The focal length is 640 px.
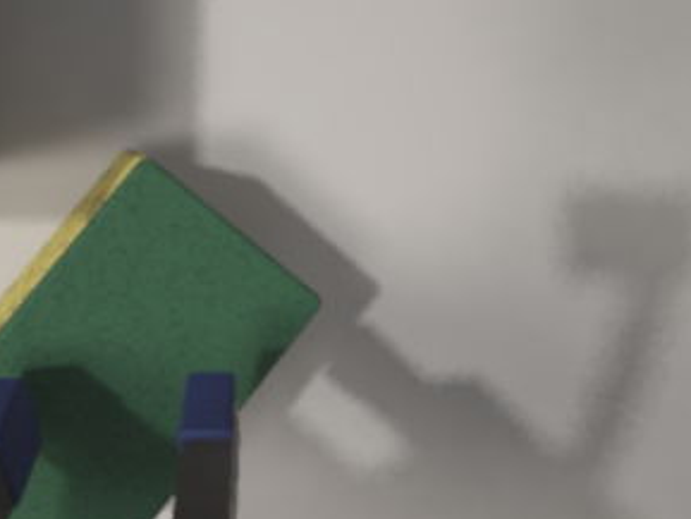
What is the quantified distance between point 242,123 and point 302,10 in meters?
0.04

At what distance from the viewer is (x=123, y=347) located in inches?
5.36

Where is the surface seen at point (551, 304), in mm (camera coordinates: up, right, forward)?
(-16, 72, 238)

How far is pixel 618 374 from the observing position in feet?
0.86

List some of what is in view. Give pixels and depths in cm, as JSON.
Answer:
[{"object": "sponge", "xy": [113, 359], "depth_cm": 13.6}]

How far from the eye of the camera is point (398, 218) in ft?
0.66

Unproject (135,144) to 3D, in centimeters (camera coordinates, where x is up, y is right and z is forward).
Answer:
(3.0, -5.5, 16.1)

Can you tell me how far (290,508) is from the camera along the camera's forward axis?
0.684 ft

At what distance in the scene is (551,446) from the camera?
25.4cm

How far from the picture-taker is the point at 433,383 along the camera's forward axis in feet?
0.73

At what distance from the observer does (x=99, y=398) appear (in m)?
0.14

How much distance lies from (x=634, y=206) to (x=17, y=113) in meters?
0.21

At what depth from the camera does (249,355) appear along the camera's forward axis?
0.15m
